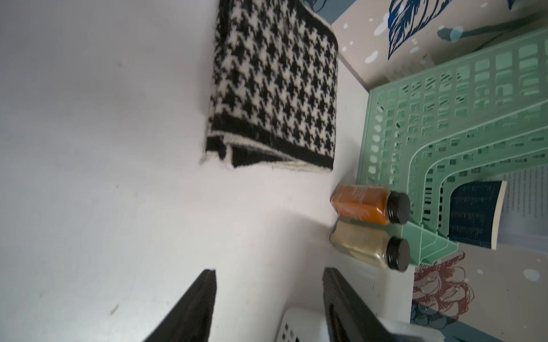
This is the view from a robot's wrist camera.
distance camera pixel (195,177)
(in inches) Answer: 8.3 in
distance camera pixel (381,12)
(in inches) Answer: 13.1 in
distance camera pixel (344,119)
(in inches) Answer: 14.7 in
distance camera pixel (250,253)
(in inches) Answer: 9.7 in
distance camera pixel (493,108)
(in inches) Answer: 10.3 in
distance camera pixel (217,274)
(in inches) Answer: 8.7 in
